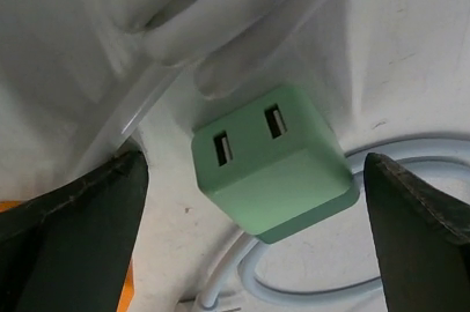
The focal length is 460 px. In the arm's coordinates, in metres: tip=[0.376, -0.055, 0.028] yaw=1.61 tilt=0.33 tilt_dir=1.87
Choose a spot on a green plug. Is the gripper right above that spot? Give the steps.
Green plug: pixel (276, 162)
Where the gripper would land: (252, 161)
Error right in the image ≈ 0.003 m
Error up in the image ≈ 0.018 m
Image right, in the arm's axes = (cos(yaw), sin(yaw)) = (cos(1.61), sin(1.61)) = (-0.039, 0.999)
Image up, in the arm's axes = (-sin(yaw), cos(yaw)) = (-0.999, -0.039)
Move = error right × image right + error up × image up = 0.003 × (-0.039, 0.999) + 0.018 × (-0.999, -0.039) = (-0.018, 0.002) m
New position = tip + move = (0.376, -0.055) + (-0.018, 0.002) = (0.358, -0.053) m
Length of the move = √((-0.018)² + 0.002²) = 0.018 m
Lined up (within 0.02 m)? 0.018 < 0.02, so yes
